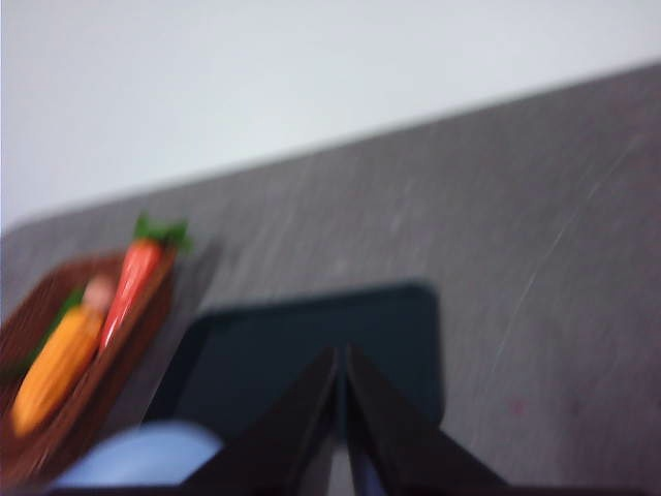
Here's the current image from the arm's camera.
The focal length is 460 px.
In this image, the surface at <213, 145> is behind the surface at <636, 389> by roughly 50.3 cm.
For the surface at <97, 204> versus the surface at <349, 162>, closer to the camera is the surface at <349, 162>.
The depth of the surface at <483, 94> is 69.9 cm.
Measured point to point, the surface at <349, 162> and the surface at <97, 204> are 52.6 cm apart.
Measured from the camera, the surface at <263, 99> is 74.9 cm away.
